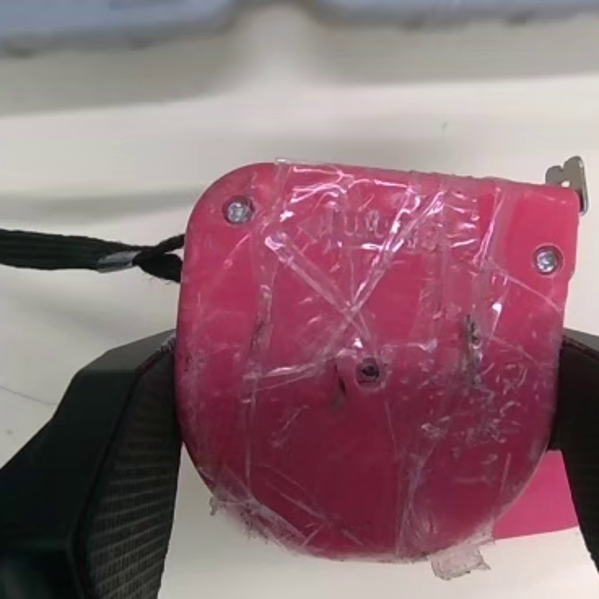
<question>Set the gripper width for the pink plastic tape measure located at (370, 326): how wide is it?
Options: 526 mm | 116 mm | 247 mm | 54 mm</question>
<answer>54 mm</answer>
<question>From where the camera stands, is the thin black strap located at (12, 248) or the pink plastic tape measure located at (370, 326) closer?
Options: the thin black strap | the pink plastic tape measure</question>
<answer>the pink plastic tape measure</answer>
